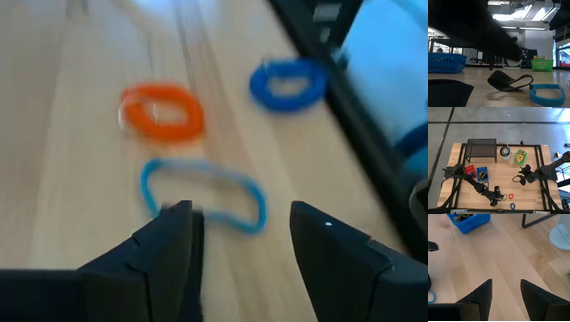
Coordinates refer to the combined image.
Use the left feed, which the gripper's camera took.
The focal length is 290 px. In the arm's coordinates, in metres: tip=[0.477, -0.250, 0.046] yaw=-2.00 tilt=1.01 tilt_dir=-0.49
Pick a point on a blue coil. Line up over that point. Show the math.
Blue coil: pixel (288, 82)
Going straight down, the gripper lands at: (227, 255)
Offset right in the picture ≈ 0.049 m
Offset up in the picture ≈ 0.128 m
Picture right, in the arm's axes = (cos(yaw), sin(yaw)) = (cos(-2.00), sin(-2.00)) = (-0.416, -0.909)
Picture up, in the arm's axes = (-sin(yaw), cos(yaw)) = (0.909, -0.416)
Move = offset right × picture right + offset up × picture up = 0.049 × (-0.416, -0.909) + 0.128 × (0.909, -0.416) = (0.096, -0.098) m
Target = tip + move = (0.477, -0.250) + (0.096, -0.098) = (0.573, -0.348) m
Length of the move = √(0.096² + (-0.098)²) = 0.137 m
Already lined up (within 0.02 m)? 0.137 ≥ 0.02, so no
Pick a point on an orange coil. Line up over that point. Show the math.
Orange coil: pixel (163, 113)
Going straight down, the gripper lands at: (227, 255)
Offset right in the picture ≈ -0.040 m
Offset up in the picture ≈ 0.093 m
Picture right, in the arm's axes = (cos(yaw), sin(yaw)) = (cos(-2.00), sin(-2.00)) = (-0.416, -0.909)
Picture up, in the arm's axes = (-sin(yaw), cos(yaw)) = (0.909, -0.416)
Move = offset right × picture right + offset up × picture up = -0.040 × (-0.416, -0.909) + 0.093 × (0.909, -0.416) = (0.101, -0.002) m
Target = tip + move = (0.477, -0.250) + (0.101, -0.002) = (0.578, -0.252) m
Length of the move = √(0.101² + (-0.002)²) = 0.101 m
Already lined up (within 0.02 m)? 0.101 ≥ 0.02, so no
